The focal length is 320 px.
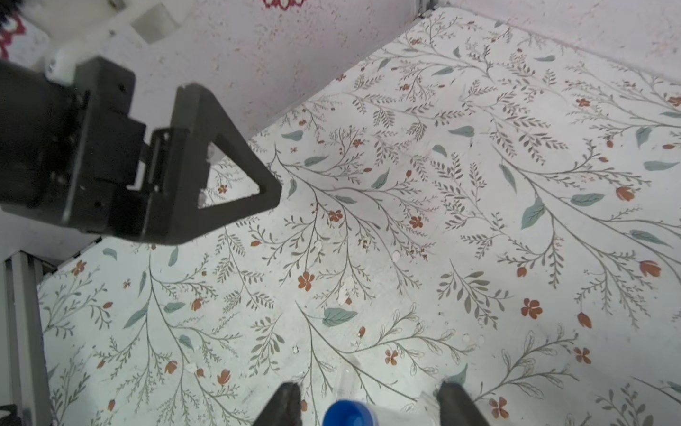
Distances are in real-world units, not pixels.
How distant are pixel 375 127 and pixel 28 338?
1.468 ft

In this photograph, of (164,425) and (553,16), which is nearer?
(164,425)

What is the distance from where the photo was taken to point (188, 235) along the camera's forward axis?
148 millimetres

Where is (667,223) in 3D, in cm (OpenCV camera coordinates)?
(29.4, 0.9, 25.8)

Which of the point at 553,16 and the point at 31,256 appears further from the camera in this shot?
the point at 31,256

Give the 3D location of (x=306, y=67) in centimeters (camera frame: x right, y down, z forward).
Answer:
(-5.4, -23.1, 55.2)

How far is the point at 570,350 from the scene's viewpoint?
0.229m

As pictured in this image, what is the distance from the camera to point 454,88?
0.423 m

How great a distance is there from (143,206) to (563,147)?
382 mm

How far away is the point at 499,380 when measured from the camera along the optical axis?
0.761 feet

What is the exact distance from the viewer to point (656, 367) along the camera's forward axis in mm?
208

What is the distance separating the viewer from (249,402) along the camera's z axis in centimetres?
27.4

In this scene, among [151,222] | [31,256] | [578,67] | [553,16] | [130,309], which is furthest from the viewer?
[31,256]

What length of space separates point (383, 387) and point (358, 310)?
0.065 m

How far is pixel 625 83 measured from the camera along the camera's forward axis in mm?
353

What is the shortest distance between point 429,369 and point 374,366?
0.045 m

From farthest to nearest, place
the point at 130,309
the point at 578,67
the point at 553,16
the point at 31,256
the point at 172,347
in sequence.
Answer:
the point at 31,256, the point at 553,16, the point at 578,67, the point at 130,309, the point at 172,347

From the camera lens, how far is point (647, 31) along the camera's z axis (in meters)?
0.361

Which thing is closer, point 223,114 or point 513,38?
point 223,114

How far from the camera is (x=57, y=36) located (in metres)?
0.158

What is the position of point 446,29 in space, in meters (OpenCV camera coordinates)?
(0.172, -0.276, 0.502)

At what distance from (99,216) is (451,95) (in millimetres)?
401

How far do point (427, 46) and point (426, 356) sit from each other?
0.430 meters
